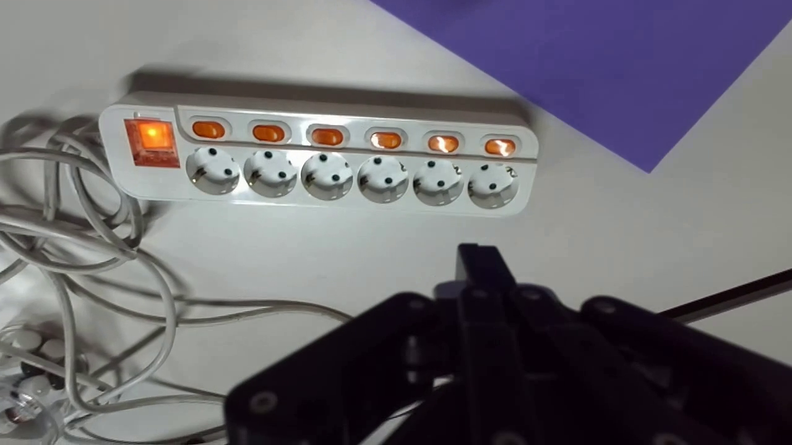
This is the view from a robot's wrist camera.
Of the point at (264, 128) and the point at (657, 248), the point at (657, 248) is lower.
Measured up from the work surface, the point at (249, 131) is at 35 mm.
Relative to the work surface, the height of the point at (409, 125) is 34 mm.
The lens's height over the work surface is 350 mm.
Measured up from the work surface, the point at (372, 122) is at 34 mm.
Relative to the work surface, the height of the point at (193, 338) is 0 mm.
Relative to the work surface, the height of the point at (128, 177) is 38 mm.
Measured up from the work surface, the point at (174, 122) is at 38 mm.
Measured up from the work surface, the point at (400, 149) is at 34 mm.
